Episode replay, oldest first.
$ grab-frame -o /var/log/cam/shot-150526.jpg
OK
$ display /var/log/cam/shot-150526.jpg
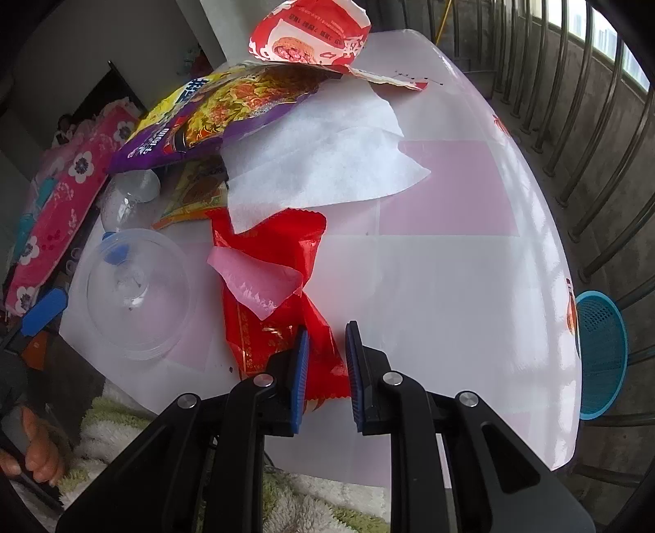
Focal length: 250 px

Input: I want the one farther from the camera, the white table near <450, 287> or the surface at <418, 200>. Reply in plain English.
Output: Of the two, the white table near <450, 287> and the surface at <418, 200>, the farther is the surface at <418, 200>.
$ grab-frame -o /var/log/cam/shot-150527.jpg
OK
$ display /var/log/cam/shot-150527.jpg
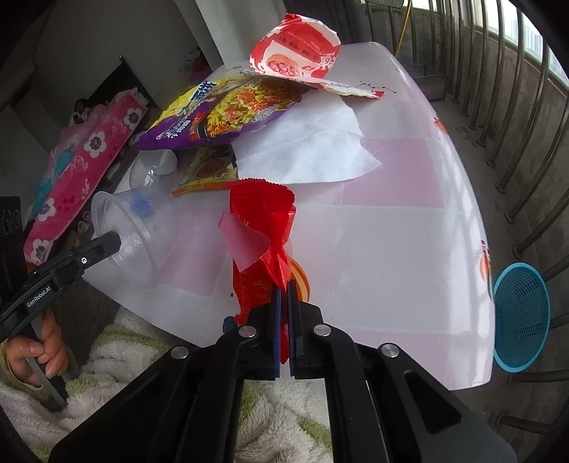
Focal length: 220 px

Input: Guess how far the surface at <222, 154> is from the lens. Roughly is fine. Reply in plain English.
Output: The distance between the camera and the surface at <222, 154> comes out to 0.27 m.
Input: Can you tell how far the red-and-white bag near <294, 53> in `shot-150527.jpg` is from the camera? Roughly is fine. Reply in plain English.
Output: The depth of the red-and-white bag near <294, 53> in `shot-150527.jpg` is 0.24 m.
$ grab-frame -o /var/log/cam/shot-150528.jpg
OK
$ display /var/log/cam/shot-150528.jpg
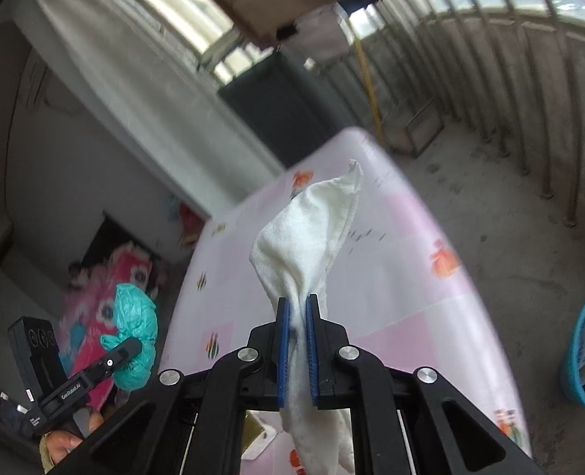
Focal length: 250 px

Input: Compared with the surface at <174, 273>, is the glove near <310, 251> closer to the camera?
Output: Yep.
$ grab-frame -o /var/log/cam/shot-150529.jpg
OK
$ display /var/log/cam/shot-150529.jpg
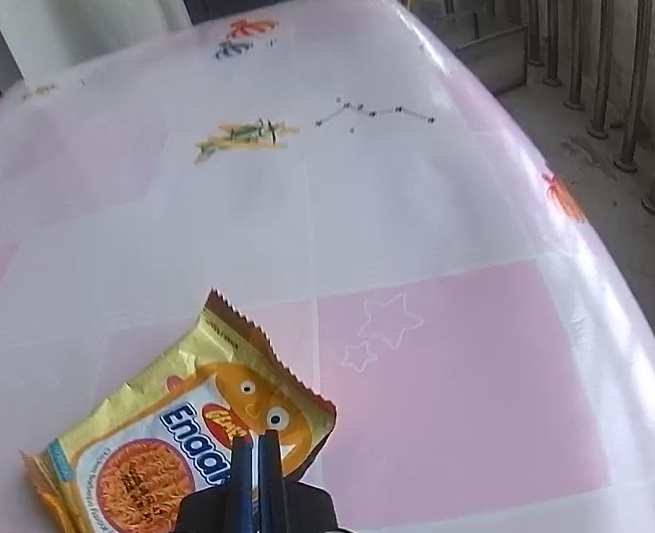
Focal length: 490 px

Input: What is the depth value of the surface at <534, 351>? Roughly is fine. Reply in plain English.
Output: From where the picture was taken, the surface at <534, 351> is about 0.17 m away.
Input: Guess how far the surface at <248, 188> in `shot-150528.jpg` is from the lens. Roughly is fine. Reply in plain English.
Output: The surface at <248, 188> in `shot-150528.jpg` has a depth from the camera of 1.10 m.
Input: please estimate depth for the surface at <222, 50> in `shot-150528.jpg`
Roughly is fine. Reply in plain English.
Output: The depth of the surface at <222, 50> in `shot-150528.jpg` is 1.22 m.
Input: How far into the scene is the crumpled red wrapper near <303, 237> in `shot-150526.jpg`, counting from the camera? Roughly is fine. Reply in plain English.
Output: The crumpled red wrapper near <303, 237> in `shot-150526.jpg` appears at a camera distance of 0.11 m.
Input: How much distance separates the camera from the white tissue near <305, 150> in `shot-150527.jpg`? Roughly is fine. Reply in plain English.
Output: The white tissue near <305, 150> in `shot-150527.jpg` has a depth from the camera of 0.19 m.
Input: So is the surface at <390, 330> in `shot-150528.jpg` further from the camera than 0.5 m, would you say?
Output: Nope.
